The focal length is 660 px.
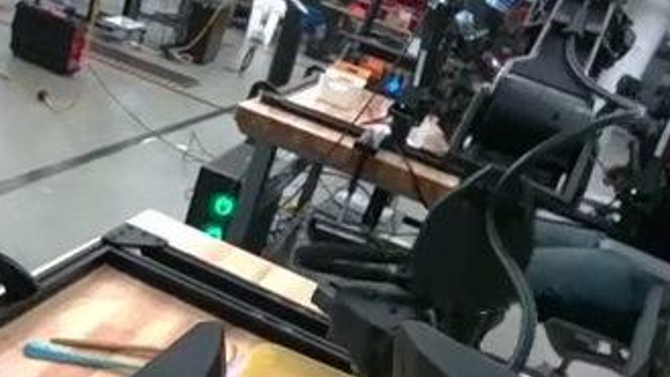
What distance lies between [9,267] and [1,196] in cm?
230.4

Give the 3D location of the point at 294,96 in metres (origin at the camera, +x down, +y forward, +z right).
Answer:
(-0.275, 2.026, -0.129)

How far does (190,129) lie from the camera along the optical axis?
4339mm

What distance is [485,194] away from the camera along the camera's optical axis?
14.18 inches

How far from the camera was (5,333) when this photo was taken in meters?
0.556

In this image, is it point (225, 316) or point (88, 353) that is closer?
point (88, 353)

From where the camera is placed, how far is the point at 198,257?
2.600ft

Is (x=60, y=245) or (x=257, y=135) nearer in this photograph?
(x=257, y=135)

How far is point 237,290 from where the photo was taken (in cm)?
75.7

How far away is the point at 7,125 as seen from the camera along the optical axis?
3.343 metres

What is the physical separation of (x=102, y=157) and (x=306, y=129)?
6.526ft

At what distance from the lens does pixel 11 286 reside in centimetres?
58.8

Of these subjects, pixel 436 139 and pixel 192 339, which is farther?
pixel 436 139

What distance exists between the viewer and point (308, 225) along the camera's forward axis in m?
2.743

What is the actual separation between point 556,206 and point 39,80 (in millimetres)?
4459

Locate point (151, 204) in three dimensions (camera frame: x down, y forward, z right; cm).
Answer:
(7.6, 304.5, -86.8)

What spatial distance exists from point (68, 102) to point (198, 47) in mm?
1829

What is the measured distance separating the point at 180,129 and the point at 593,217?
302.7 cm

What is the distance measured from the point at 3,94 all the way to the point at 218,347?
4.174 metres

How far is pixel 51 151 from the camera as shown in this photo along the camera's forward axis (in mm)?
3229

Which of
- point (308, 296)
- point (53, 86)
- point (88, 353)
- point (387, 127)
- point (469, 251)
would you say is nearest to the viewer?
point (469, 251)

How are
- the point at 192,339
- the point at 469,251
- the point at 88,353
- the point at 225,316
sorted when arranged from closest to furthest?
the point at 192,339 → the point at 469,251 → the point at 88,353 → the point at 225,316

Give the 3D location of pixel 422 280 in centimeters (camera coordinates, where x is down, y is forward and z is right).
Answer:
(5.2, 37.6, 4.8)
